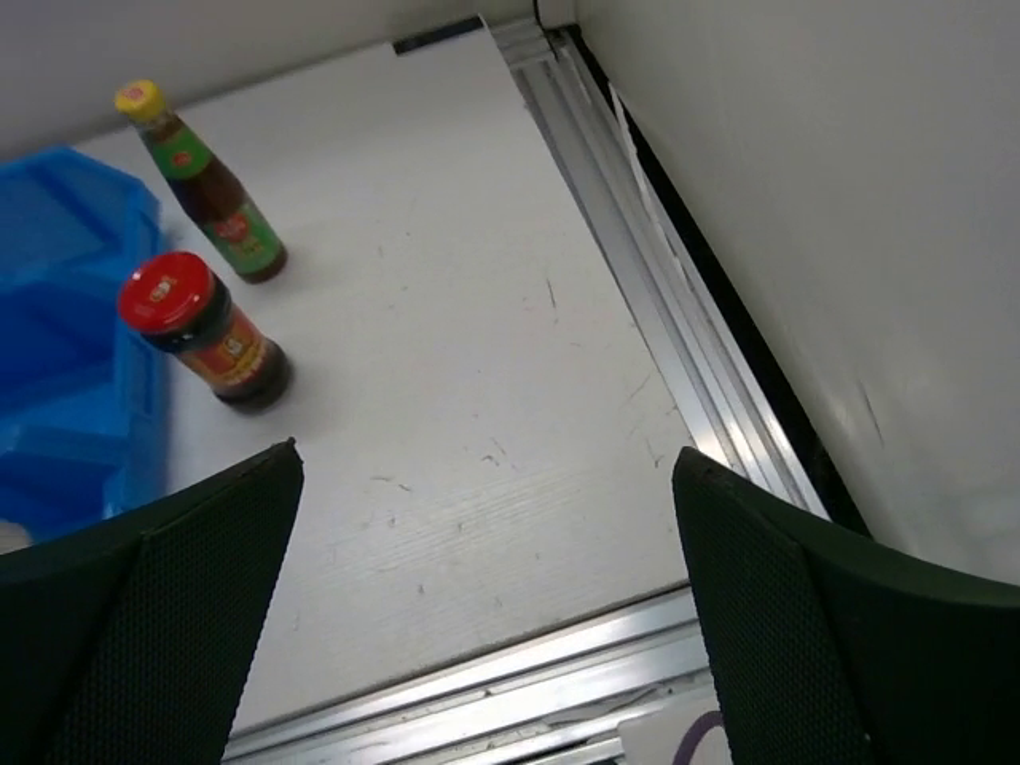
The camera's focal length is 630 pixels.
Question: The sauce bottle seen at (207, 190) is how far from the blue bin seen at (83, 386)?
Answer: Approx. 22.4 centimeters

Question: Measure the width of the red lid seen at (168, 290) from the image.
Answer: Approx. 6.4 centimeters

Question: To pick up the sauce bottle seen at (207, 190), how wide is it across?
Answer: Approx. 4.5 centimeters

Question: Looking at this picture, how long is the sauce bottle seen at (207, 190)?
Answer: Approx. 19.0 centimeters

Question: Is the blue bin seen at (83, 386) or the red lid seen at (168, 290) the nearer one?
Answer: The red lid

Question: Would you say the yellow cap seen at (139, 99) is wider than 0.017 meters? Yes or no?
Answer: Yes

